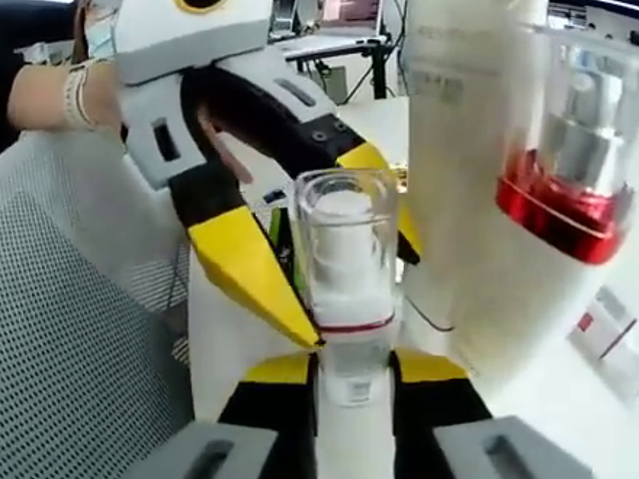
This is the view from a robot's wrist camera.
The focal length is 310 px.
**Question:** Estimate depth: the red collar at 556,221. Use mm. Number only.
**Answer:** 53

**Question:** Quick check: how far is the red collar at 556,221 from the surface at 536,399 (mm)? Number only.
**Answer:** 131

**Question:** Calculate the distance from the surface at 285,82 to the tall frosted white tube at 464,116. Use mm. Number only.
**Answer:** 84

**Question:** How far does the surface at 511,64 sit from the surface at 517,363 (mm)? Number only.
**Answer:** 94

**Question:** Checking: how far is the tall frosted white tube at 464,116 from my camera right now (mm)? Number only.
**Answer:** 82

